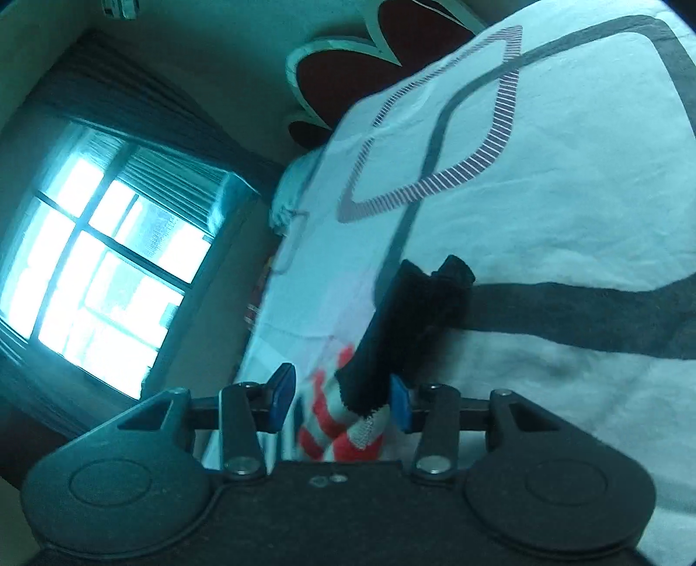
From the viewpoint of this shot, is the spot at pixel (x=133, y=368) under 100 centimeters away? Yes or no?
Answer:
no
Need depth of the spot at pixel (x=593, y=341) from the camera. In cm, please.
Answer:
I'd say 9.3 centimeters.
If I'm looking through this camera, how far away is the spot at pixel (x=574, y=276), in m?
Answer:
The camera is 0.110 meters from the spot at pixel (x=574, y=276).
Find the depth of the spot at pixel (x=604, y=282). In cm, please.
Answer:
9.6 centimeters.
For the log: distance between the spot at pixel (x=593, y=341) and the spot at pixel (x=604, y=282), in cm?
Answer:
About 2.4 centimeters.
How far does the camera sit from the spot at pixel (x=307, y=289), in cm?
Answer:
The spot at pixel (x=307, y=289) sits about 38.1 centimeters away.
